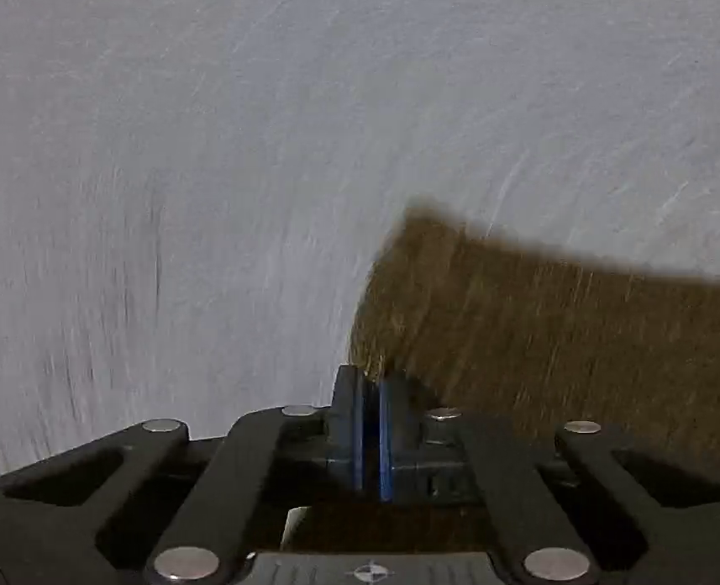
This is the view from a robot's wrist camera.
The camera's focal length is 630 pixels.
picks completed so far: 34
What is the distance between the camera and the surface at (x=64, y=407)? 0.208 meters or so.
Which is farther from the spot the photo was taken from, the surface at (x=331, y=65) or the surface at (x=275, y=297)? That's the surface at (x=331, y=65).
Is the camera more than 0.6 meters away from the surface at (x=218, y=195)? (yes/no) No.
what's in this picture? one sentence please a black gripper points at a scuffed grey surface with a blurry brown, fabric-like item lying on the right.
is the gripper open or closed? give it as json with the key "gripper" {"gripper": "closed"}
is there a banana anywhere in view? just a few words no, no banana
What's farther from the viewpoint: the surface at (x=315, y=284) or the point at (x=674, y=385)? That would be the surface at (x=315, y=284).
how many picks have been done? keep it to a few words 34 picks
